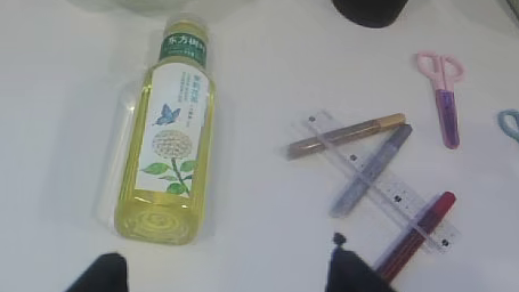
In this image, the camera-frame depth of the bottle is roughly 0.369 m.
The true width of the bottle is 0.055 m.
